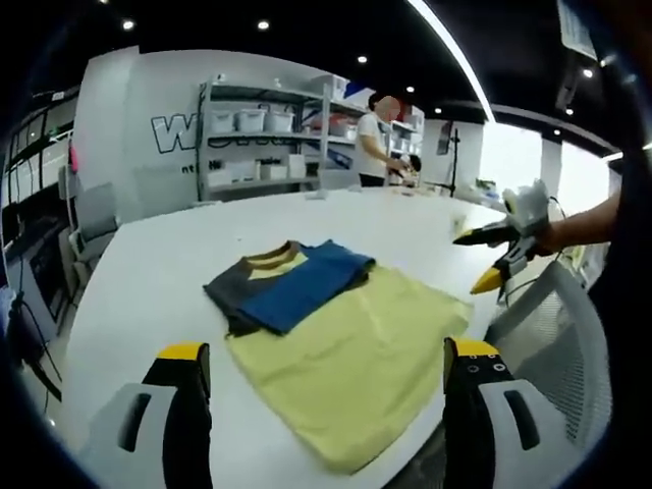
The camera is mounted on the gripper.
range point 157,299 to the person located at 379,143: 1.87 m
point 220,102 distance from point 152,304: 2.77 m
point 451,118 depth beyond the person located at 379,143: 2.88 m
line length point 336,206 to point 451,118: 5.89 m
